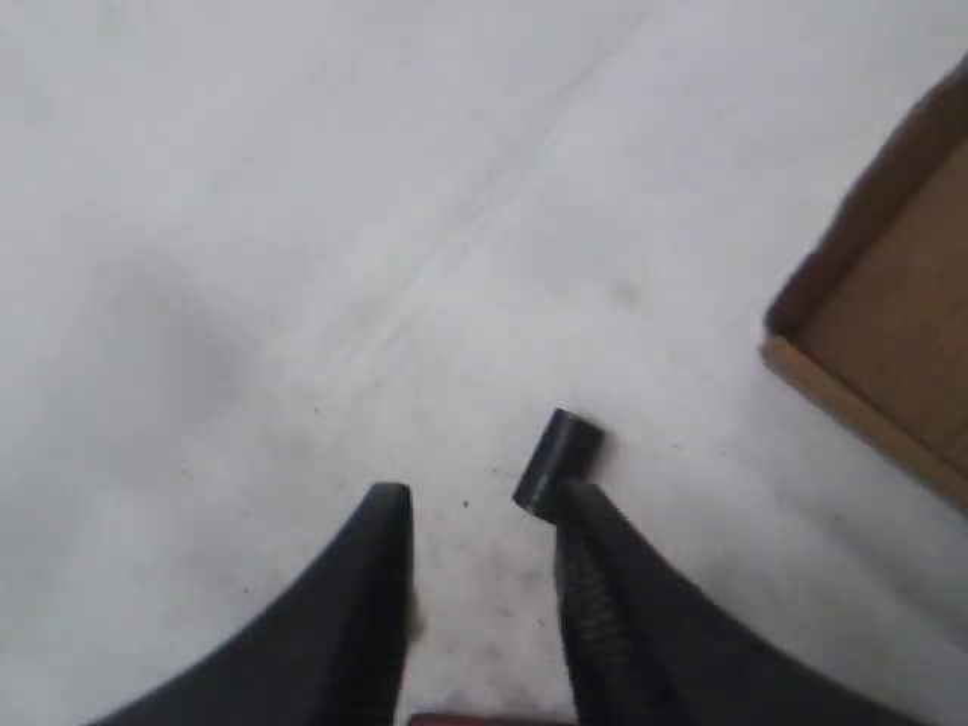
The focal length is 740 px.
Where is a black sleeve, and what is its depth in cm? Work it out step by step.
Pixel: (558, 460)
Edges: (535, 516), (583, 417)
Size in pixels = sqrt((583 - 535)^2 + (516 - 417)^2) = 110 px
True size ≈ 3.4 cm
Depth = focal length * true size / size in pixels = 740 * 3.4 / 110 = 22.9 cm
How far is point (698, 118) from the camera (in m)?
0.255
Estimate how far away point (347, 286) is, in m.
0.284
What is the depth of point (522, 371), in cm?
25.6
